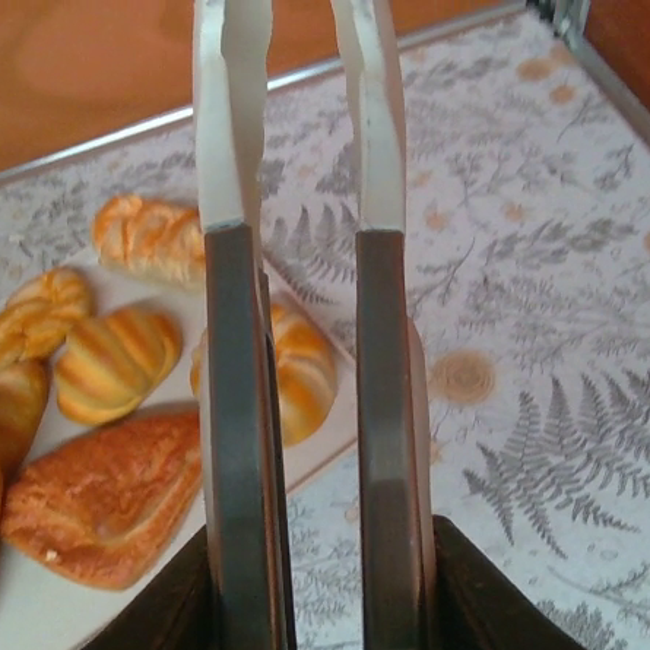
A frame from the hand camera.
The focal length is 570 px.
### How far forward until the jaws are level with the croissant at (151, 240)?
326 millimeters

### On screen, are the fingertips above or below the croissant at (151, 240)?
Below

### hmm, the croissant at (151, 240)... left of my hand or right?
Left

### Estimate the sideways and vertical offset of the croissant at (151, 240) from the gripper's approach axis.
118 millimeters to the left, 37 millimeters down

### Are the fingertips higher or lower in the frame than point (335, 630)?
Higher

